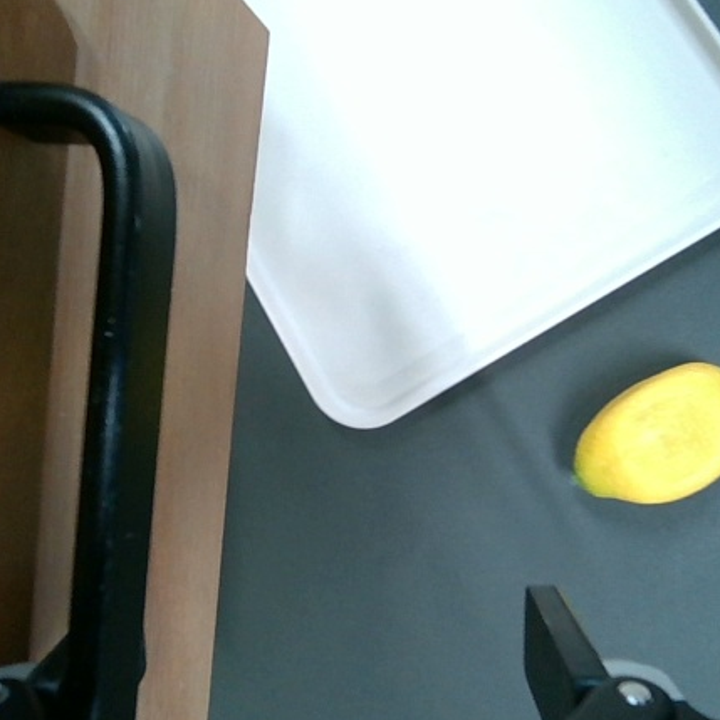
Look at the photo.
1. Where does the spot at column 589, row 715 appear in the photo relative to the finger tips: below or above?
In the photo, the spot at column 589, row 715 is below the finger tips.
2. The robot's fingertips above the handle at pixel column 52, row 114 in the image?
No.
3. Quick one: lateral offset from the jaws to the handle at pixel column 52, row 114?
About 4.3 cm to the left.
